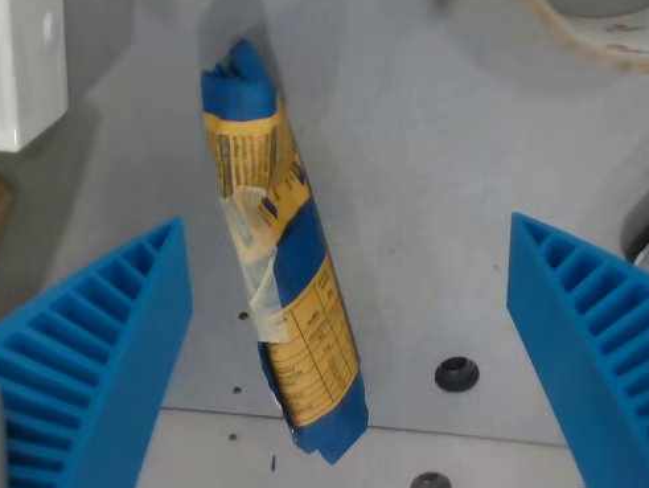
distance camera to the point at x=152, y=143 - 11.0 inches
sensor-to-point at x=440, y=57 distance - 10.5 inches
the point at x=218, y=147 depth - 9.6 inches
Euclidean the point at x=152, y=143–the point at x=9, y=136 - 2.3 inches
distance from camera to the point at x=313, y=397 - 11.2 inches
